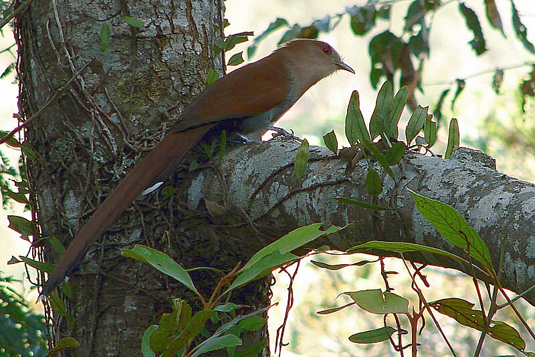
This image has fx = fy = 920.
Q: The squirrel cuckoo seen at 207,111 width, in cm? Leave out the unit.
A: 8.7
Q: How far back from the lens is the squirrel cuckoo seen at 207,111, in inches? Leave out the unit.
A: 41.2
